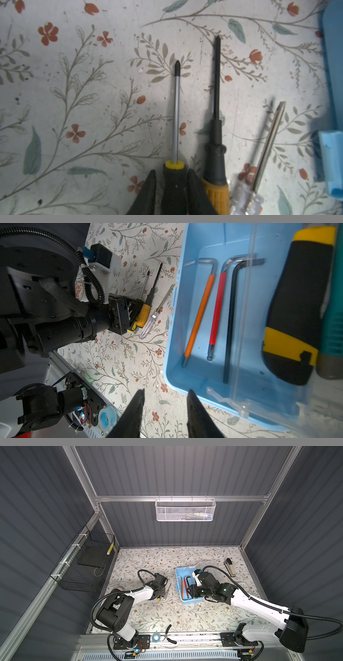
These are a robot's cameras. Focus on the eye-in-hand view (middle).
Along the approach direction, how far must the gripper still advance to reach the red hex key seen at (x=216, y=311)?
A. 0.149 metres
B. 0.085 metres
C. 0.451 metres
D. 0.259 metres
A. 0.149 metres
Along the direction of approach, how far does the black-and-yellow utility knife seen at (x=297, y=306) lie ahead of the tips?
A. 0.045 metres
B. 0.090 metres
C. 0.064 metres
A. 0.045 metres
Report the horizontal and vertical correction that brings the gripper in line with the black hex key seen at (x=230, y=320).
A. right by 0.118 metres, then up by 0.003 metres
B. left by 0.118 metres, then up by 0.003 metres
A. right by 0.118 metres, then up by 0.003 metres
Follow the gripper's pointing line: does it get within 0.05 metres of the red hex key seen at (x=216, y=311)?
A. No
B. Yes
A. No
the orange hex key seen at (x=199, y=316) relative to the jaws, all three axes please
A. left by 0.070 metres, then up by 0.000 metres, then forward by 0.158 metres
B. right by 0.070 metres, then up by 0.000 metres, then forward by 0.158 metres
B. right by 0.070 metres, then up by 0.000 metres, then forward by 0.158 metres
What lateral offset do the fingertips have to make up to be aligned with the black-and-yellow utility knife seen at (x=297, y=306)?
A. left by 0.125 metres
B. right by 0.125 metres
B. right by 0.125 metres
